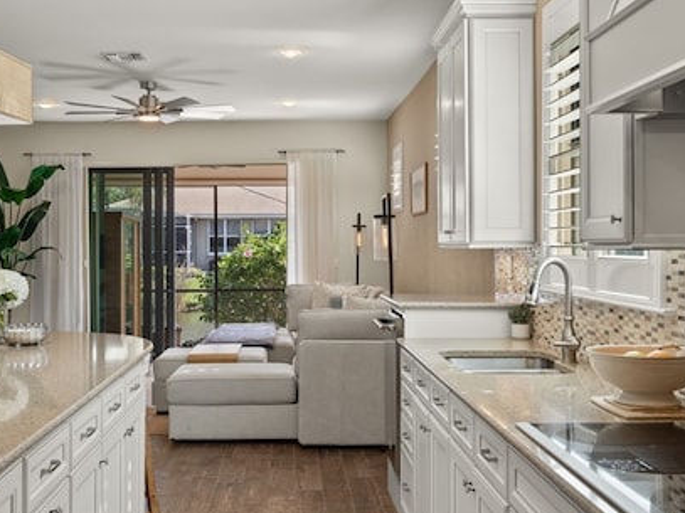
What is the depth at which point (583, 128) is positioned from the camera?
230cm

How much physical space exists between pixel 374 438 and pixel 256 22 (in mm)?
2774

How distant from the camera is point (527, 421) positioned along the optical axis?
6.69ft

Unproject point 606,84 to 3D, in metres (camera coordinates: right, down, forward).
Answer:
(0.58, -0.38, 1.81)

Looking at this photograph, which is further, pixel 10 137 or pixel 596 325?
pixel 10 137

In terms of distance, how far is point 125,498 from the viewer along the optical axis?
3.03 m

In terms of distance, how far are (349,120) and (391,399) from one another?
15.4 feet

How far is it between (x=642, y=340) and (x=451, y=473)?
2.43 ft

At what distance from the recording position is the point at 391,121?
28.1 feet

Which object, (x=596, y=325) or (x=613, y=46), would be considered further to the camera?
(x=596, y=325)

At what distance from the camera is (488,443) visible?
86.3 inches

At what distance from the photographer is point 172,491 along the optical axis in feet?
14.6

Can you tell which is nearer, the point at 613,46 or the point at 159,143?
the point at 613,46

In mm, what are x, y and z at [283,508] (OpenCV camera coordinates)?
(-306, 1301, 4213)

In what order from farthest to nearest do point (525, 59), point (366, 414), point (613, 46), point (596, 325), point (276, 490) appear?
point (366, 414) → point (276, 490) → point (525, 59) → point (596, 325) → point (613, 46)

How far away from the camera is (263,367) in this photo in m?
5.72

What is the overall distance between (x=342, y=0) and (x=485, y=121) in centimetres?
137

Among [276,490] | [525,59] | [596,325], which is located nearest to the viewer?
[596,325]

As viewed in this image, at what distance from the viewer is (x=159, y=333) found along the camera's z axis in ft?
28.3

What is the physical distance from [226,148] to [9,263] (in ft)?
8.28

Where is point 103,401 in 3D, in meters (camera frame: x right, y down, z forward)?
(-0.79, 0.48, 2.65)

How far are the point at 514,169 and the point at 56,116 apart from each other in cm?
604

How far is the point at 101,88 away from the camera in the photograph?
6.80m
